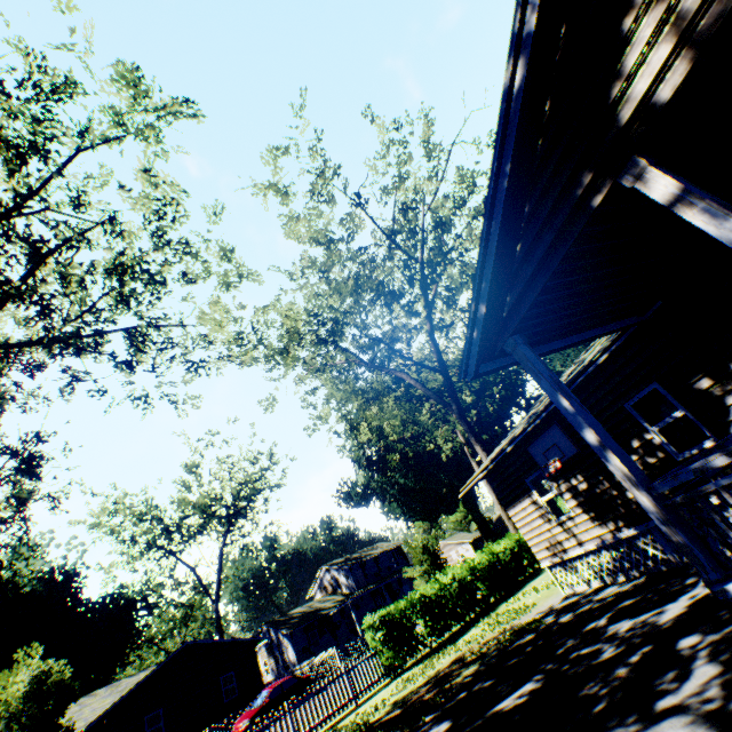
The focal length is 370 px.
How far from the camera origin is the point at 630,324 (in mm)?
6980

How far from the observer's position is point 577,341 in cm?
640

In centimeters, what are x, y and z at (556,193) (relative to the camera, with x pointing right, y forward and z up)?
(218, 420, 197)

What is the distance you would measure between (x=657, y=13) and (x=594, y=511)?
37.4ft

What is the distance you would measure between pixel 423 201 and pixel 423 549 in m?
21.1

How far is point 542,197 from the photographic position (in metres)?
4.36

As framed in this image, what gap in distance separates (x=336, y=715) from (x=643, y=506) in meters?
15.4

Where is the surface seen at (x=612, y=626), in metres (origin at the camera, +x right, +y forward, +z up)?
(5.15, 7.64, -5.43)

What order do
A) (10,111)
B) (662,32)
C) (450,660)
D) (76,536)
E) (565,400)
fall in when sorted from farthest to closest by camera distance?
(76,536), (450,660), (10,111), (565,400), (662,32)

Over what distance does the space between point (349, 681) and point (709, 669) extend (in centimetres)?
1355

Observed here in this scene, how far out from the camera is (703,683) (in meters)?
4.41

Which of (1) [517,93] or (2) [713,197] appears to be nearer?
(2) [713,197]

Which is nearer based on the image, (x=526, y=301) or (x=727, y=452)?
(x=727, y=452)

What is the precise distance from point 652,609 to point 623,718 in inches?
150

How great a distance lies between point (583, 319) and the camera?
6.11 m

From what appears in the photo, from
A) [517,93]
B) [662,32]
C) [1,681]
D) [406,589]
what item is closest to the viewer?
[662,32]

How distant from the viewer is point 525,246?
4.74 m

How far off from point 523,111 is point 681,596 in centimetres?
917

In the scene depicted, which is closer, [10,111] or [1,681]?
[10,111]

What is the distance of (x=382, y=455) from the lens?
48094 millimetres

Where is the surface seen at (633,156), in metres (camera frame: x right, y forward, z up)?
(2.50, 3.42, 1.96)

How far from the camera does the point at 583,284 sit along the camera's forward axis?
507 centimetres

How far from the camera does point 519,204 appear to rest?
4535mm
